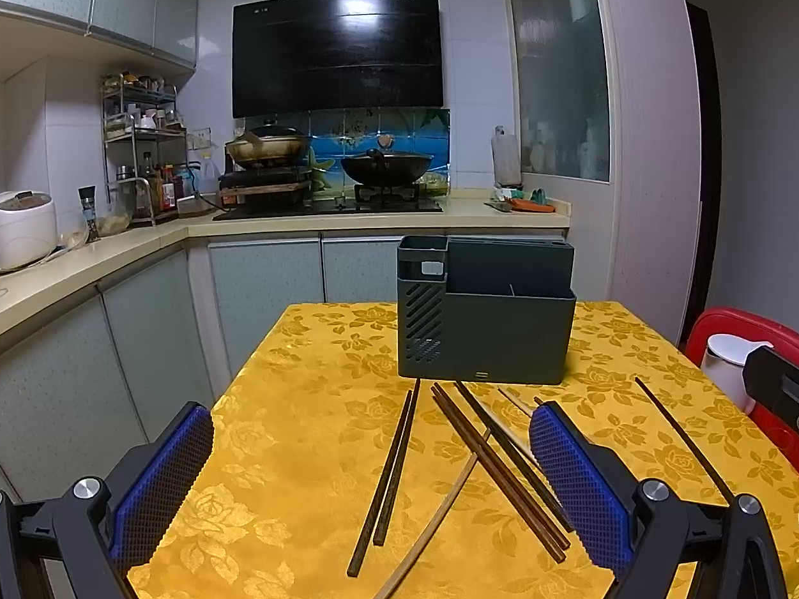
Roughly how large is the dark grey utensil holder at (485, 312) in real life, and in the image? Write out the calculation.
Real size ≈ 17.5 cm
Opposite edges: (484, 382), (487, 237)
Size in pixels = √((487 - 484)² + (382 - 237)²) = 145 px
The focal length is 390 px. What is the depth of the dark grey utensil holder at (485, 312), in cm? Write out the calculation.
Distance from the camera = focal length · real size / size in pixels = 390 · 17.5 / 145 = 47.1 cm
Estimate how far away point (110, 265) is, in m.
0.764
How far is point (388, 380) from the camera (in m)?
0.480
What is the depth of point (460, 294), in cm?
43.2
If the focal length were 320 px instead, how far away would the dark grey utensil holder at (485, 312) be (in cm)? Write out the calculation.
Distance from the camera = focal length · real size / size in pixels = 320 · 17.5 / 145 = 38.6 cm
